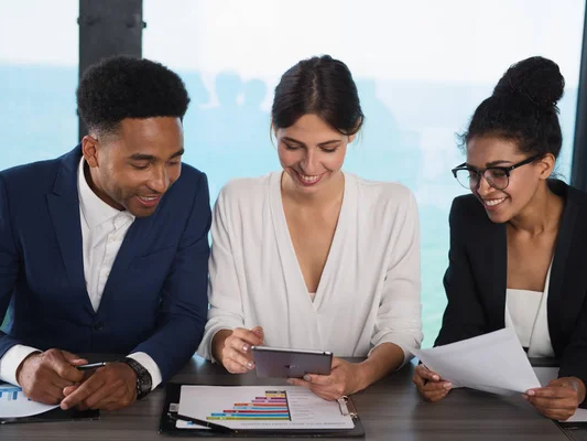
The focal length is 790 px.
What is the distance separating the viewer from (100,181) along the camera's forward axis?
2.47m

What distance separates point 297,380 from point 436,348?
1.25 ft

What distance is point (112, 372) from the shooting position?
2.07 metres

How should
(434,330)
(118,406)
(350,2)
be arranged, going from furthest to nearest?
(434,330), (350,2), (118,406)

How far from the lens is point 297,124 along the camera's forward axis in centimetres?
249

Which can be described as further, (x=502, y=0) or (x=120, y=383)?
(x=502, y=0)

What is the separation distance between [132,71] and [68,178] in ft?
1.44

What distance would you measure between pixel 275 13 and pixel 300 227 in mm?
3361

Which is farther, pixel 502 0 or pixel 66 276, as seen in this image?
pixel 502 0

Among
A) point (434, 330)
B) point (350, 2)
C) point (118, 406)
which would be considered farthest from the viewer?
point (434, 330)

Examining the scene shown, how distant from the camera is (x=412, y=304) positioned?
8.75 ft

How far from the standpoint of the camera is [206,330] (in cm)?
257

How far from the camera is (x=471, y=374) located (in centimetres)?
212

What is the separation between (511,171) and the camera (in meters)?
2.52

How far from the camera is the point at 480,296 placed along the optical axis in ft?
8.85

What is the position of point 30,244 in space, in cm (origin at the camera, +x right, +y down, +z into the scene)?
(-82, 7, 248)

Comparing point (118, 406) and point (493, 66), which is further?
point (493, 66)

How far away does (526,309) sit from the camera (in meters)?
2.68

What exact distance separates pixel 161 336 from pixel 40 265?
462 millimetres

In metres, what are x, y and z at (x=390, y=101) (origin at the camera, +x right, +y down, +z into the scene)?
(0.91, -1.11, 7.41)

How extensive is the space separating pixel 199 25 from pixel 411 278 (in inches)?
132

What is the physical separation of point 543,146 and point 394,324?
76 cm

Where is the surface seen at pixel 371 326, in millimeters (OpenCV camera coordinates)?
(272, 370, 2758)
